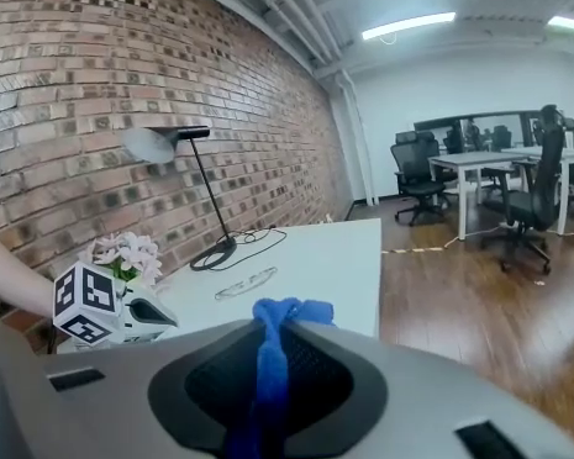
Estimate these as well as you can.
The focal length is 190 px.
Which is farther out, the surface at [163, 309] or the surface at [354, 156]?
the surface at [354, 156]

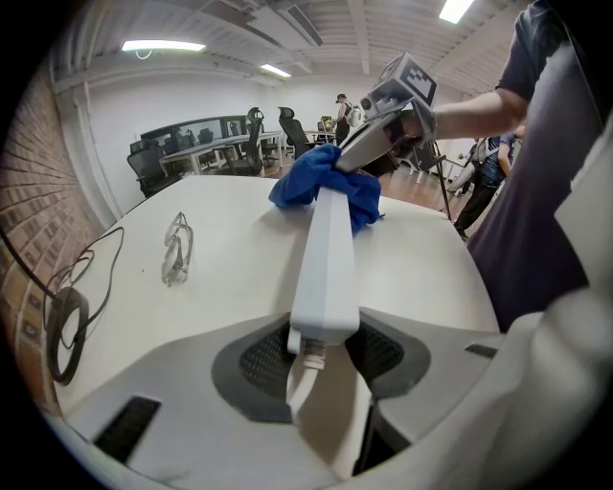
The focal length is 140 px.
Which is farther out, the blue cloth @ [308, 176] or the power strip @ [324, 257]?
the blue cloth

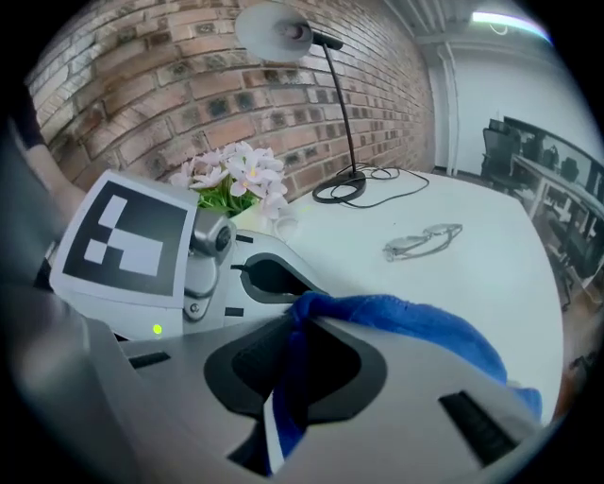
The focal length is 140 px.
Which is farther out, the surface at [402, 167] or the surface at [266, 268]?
the surface at [402, 167]

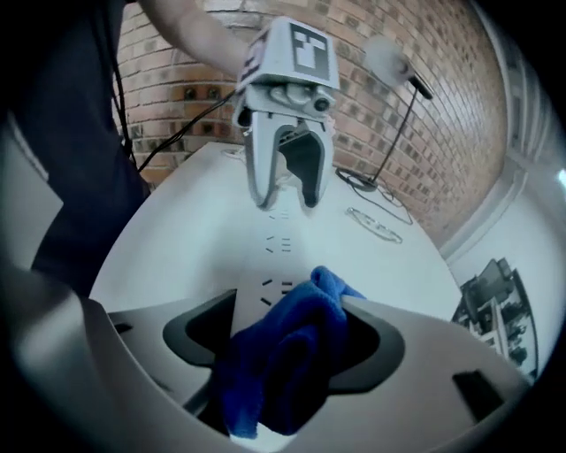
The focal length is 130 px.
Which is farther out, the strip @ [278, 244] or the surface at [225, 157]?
the surface at [225, 157]

